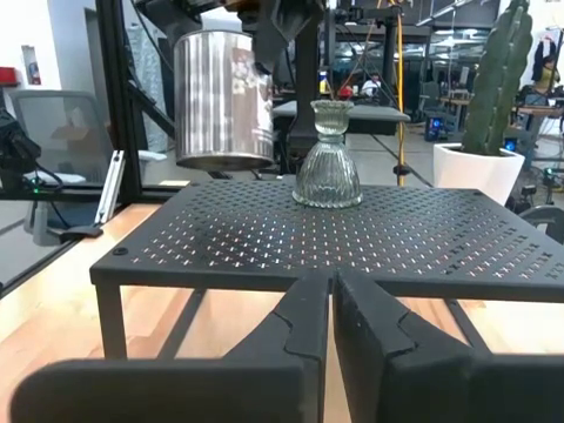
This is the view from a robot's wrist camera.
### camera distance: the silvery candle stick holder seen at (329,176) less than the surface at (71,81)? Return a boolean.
True

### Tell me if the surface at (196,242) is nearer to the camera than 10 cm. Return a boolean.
False

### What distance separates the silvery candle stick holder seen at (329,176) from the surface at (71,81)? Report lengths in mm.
They're about 5957 mm apart.

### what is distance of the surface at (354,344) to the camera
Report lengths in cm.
About 8.6 cm.

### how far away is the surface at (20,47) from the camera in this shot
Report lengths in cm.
Roughly 495.4 cm from the viewpoint.

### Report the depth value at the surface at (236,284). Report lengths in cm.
The camera is 22.9 cm from the surface at (236,284).

